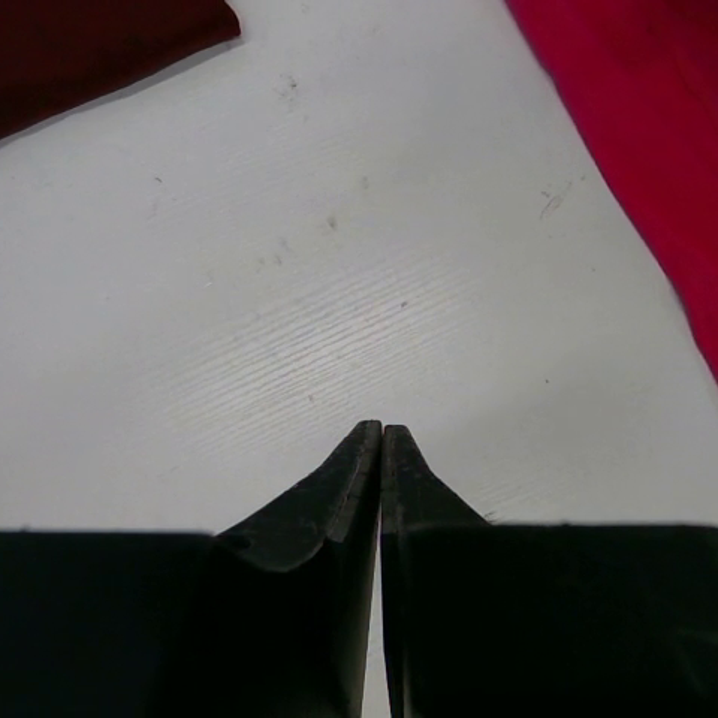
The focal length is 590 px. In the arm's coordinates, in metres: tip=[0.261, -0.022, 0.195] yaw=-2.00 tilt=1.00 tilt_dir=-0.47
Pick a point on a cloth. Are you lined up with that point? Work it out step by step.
Cloth: pixel (15, 63)
Going straight down, the gripper lands at: (375, 436)
Offset right in the image ≈ -0.195 m
Offset up in the image ≈ 0.197 m
Image right, in the arm's axes = (cos(yaw), sin(yaw)) = (cos(-2.00), sin(-2.00)) = (-0.416, -0.909)
Image up, in the arm's axes = (-sin(yaw), cos(yaw)) = (0.909, -0.416)
Move = offset right · image right + offset up · image up = -0.195 · (-0.416, -0.909) + 0.197 · (0.909, -0.416) = (0.260, 0.095) m
New position = tip + move = (0.261, -0.022) + (0.260, 0.095) = (0.521, 0.073) m
Length of the move = √(0.260² + 0.095²) = 0.277 m
Lined up (within 0.02 m)? 0.277 ≥ 0.02, so no
